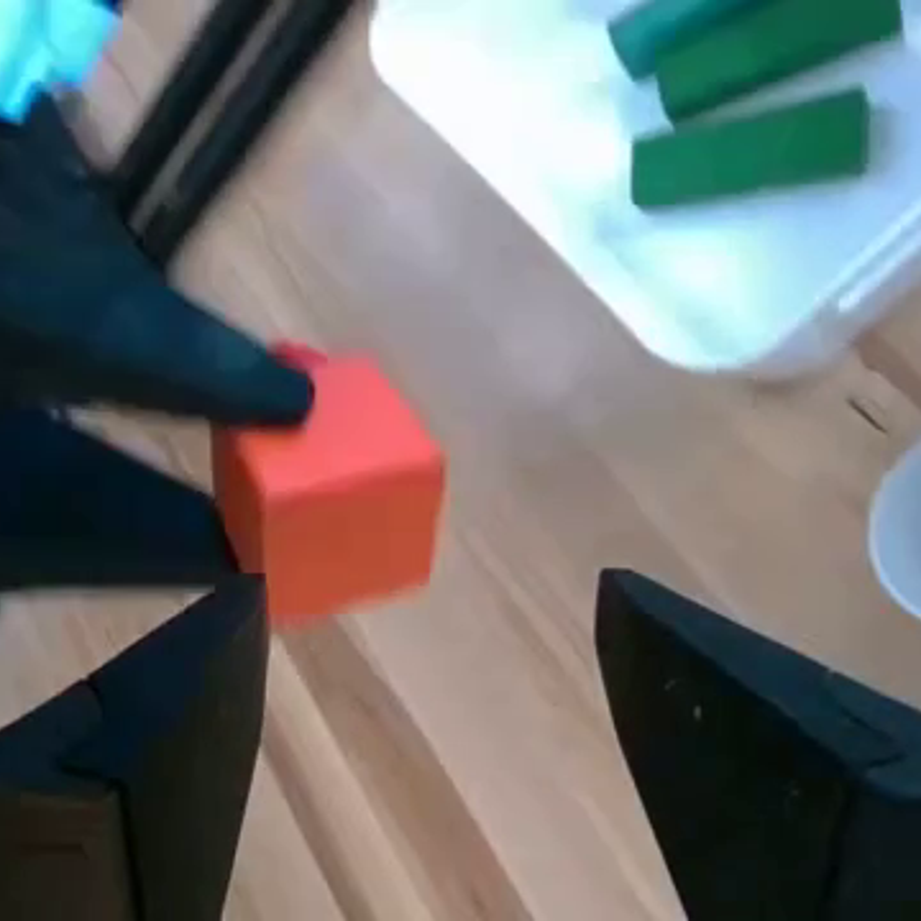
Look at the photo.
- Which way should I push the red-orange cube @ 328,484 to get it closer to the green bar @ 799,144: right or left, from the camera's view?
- Right
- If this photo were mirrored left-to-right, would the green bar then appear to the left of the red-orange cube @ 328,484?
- Yes
